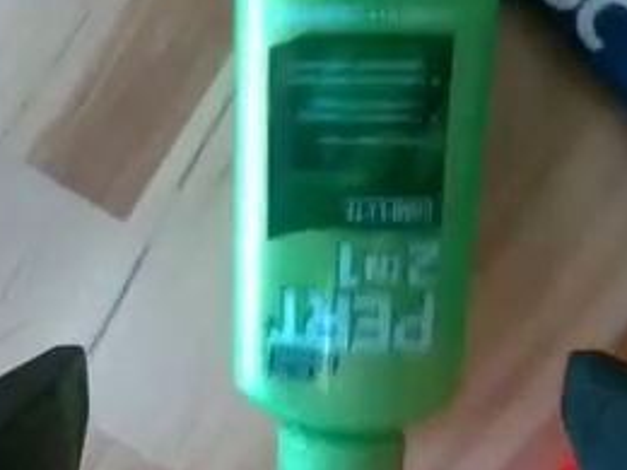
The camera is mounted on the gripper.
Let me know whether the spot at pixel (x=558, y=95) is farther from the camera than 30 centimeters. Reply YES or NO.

NO

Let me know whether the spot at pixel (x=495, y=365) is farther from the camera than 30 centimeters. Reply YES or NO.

NO

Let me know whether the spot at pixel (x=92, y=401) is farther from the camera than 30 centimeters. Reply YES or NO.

NO

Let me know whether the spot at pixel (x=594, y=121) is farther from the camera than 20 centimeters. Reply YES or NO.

NO

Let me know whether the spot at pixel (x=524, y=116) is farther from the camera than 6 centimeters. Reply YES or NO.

YES

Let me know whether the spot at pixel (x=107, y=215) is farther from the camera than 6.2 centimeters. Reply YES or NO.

YES

